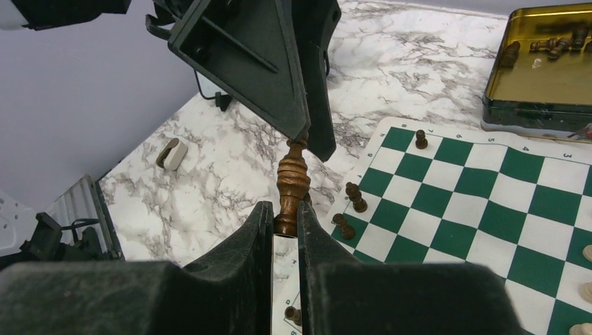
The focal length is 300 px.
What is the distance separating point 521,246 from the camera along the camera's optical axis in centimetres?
29.6

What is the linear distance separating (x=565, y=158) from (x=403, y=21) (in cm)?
38.0

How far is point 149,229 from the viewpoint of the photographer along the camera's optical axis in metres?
0.53

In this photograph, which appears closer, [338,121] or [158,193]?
[338,121]

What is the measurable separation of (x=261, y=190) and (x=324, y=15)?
12.26 inches

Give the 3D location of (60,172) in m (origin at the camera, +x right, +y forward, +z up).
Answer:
(-0.545, 0.689, -0.008)

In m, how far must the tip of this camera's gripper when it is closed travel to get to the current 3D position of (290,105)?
0.05

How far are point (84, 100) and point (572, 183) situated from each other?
0.83 m

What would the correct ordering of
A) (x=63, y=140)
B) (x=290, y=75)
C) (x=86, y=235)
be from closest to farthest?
(x=290, y=75) < (x=86, y=235) < (x=63, y=140)

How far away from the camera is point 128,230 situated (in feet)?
1.82

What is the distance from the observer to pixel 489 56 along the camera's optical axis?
44.5cm

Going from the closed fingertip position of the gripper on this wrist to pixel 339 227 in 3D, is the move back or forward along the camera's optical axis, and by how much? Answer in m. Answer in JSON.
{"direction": "forward", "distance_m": 0.224}

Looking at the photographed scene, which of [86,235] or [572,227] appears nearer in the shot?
[572,227]

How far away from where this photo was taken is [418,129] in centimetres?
42.2

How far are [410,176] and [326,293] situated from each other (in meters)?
0.38

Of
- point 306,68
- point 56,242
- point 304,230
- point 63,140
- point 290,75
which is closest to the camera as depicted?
point 304,230

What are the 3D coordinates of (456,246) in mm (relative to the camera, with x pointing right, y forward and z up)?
(169, 319, -82)

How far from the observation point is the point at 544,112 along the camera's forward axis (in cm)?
32.1

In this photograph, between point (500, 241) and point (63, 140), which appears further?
point (63, 140)

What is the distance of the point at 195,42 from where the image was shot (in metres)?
0.16

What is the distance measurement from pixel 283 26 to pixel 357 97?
376mm

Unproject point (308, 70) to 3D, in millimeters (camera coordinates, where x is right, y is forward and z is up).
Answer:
(8, 206, 67)

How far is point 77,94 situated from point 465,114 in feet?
2.42

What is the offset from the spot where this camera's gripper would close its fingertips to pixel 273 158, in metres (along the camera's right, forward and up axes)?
(-0.035, 0.359, 0.038)

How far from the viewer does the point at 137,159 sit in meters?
0.68

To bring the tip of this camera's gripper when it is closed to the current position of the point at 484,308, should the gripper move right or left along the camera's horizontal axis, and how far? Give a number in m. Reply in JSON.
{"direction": "right", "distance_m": 0.024}

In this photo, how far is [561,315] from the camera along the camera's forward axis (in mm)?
257
